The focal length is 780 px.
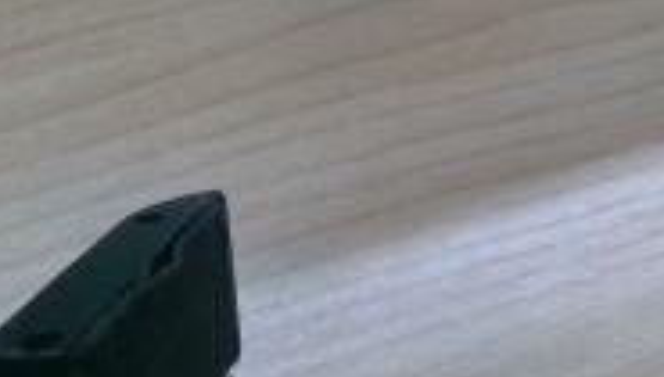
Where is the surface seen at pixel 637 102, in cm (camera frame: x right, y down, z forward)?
(6.8, -1.9, 16.6)

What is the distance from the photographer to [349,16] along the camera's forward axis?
0.591ft

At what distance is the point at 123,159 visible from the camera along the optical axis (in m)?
0.160

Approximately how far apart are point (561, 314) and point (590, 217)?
0.023 m

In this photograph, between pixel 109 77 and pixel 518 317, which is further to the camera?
pixel 109 77

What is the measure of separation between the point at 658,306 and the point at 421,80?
69 mm

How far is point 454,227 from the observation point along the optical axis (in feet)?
0.493

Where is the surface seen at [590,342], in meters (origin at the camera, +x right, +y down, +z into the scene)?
(0.047, 0.028, 0.137)

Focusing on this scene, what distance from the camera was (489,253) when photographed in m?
0.147

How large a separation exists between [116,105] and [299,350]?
0.214 feet

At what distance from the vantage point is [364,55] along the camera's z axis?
0.571ft

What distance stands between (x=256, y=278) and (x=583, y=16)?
3.93 inches

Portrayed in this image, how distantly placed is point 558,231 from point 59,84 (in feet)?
0.347

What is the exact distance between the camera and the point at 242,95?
0.168 meters

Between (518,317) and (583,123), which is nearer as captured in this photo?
(518,317)

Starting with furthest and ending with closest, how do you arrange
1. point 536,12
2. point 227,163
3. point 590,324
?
1. point 536,12
2. point 227,163
3. point 590,324

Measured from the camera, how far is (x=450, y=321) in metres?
0.140

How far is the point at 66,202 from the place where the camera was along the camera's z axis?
155 millimetres

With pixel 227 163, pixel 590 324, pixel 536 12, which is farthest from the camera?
pixel 536 12

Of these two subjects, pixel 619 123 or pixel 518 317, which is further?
pixel 619 123

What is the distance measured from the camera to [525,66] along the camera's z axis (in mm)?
172

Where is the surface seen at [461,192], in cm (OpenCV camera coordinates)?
(2.6, 0.1, 15.5)
